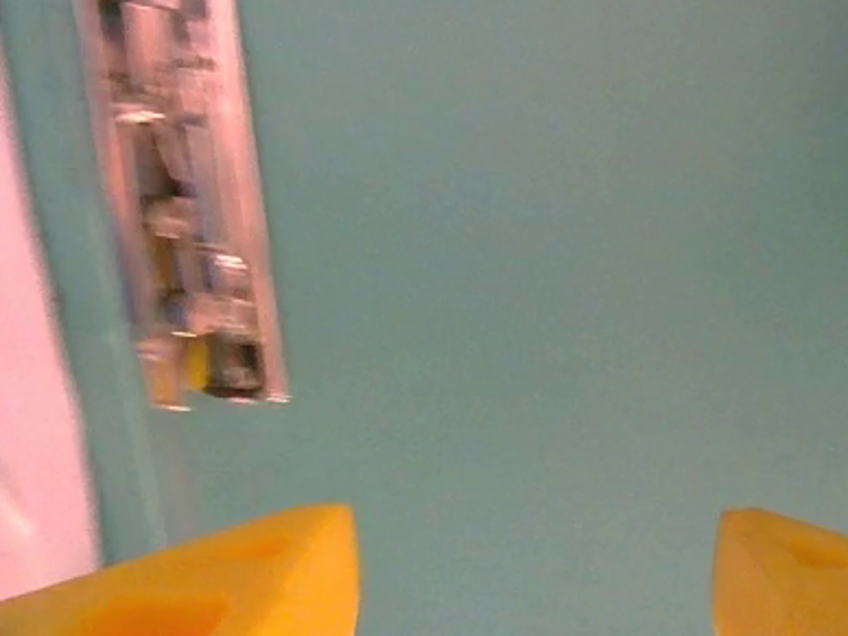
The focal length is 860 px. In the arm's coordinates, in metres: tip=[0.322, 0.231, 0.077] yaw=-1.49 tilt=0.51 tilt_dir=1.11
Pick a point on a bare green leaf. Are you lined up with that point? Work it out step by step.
Bare green leaf: at (704, 44)
Spot straight below the gripper: (687, 371)
Error right in the picture ≈ 0.001 m
Error up in the picture ≈ 0.054 m
Picture right, in the arm's axes = (cos(yaw), sin(yaw)) = (cos(-1.49), sin(-1.49)) = (0.081, -0.997)
Picture up, in the arm's axes = (-sin(yaw), cos(yaw)) = (0.997, 0.081)
Move = error right · picture right + error up · picture up = 0.001 · (0.081, -0.997) + 0.054 · (0.997, 0.081) = (0.054, 0.003) m
New position = tip + move = (0.322, 0.231) + (0.054, 0.003) = (0.376, 0.234) m
Length of the move = √(0.054² + 0.003²) = 0.054 m
Lined up (within 0.02 m)? 0.054 ≥ 0.02, so no
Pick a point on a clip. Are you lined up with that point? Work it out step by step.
Clip: at (182, 175)
Spot straight below the gripper: (687, 371)
Error right in the picture ≈ -0.111 m
Error up in the picture ≈ 0.027 m
Picture right, in the arm's axes = (cos(yaw), sin(yaw)) = (cos(-1.49), sin(-1.49)) = (0.081, -0.997)
Picture up, in the arm's axes = (-sin(yaw), cos(yaw)) = (0.997, 0.081)
Move = error right · picture right + error up · picture up = -0.111 · (0.081, -0.997) + 0.027 · (0.997, 0.081) = (0.018, 0.113) m
New position = tip + move = (0.322, 0.231) + (0.018, 0.113) = (0.340, 0.344) m
Length of the move = √(0.018² + 0.113²) = 0.114 m
Lined up (within 0.02 m)? 0.114 ≥ 0.02, so no
